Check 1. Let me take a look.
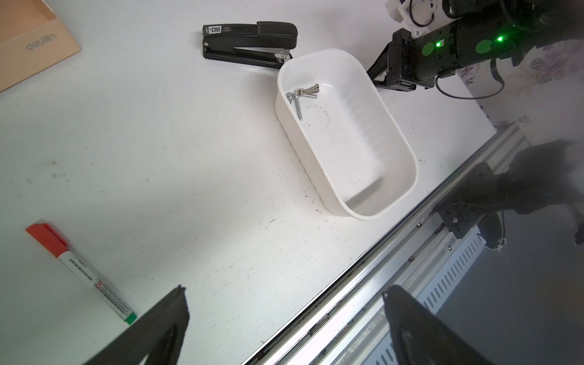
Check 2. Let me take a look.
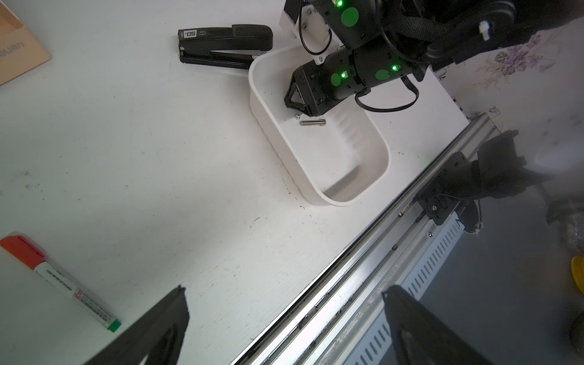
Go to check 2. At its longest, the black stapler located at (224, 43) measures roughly 14.7 centimeters.
